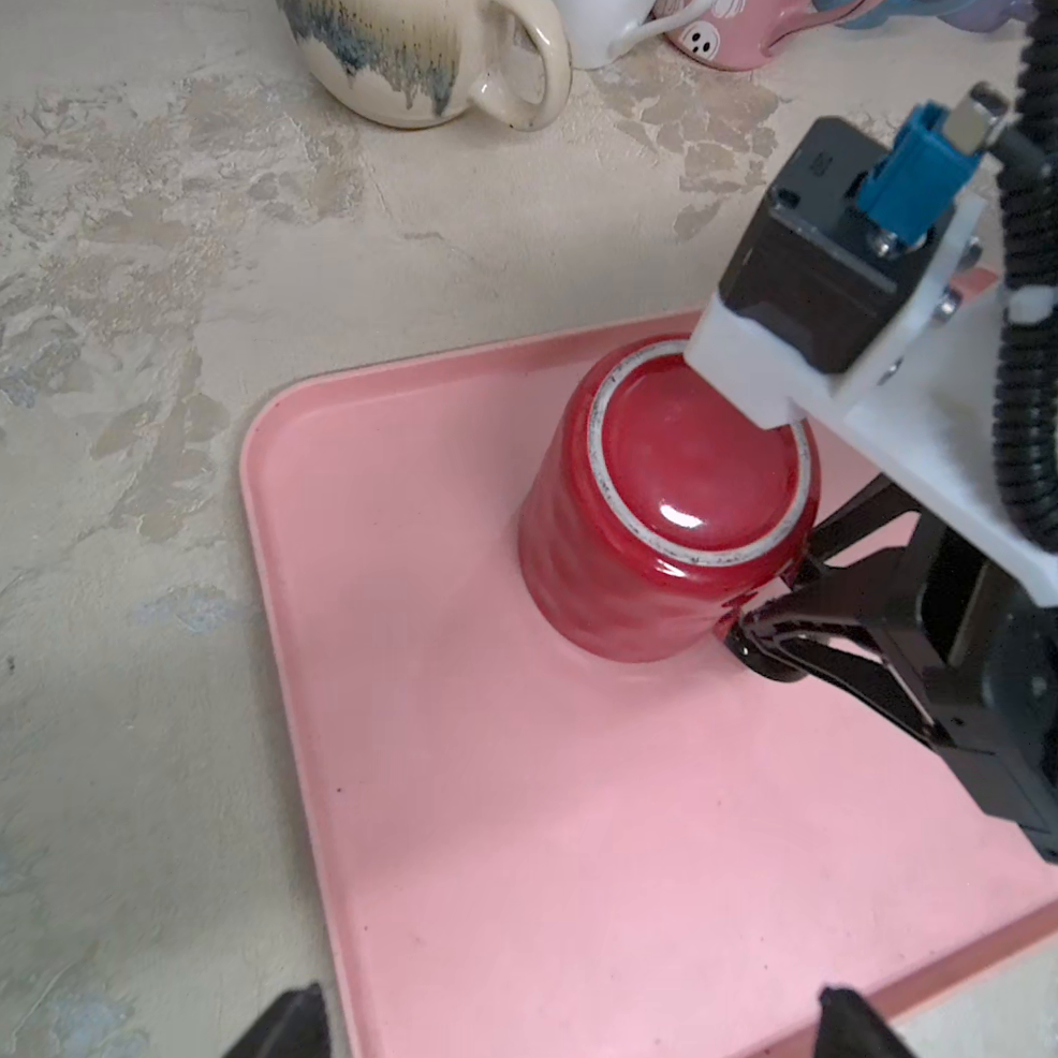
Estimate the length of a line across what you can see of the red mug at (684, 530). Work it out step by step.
Actual span: about 7.3 cm
Opposite edges: (556, 433), (761, 589)
Span in pixels = sqrt((761 - 556)^2 + (589 - 433)^2) = 258 px
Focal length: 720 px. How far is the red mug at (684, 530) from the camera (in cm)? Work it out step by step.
Depth = focal length * actual span / span in pixels = 720 * 7.3 / 258 = 20.4 cm
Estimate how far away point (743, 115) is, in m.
0.386
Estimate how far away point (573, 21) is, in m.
0.341
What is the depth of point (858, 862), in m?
0.273
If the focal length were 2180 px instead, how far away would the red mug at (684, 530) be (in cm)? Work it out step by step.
Depth = focal length * actual span / span in pixels = 2180 * 7.3 / 258 = 61.7 cm
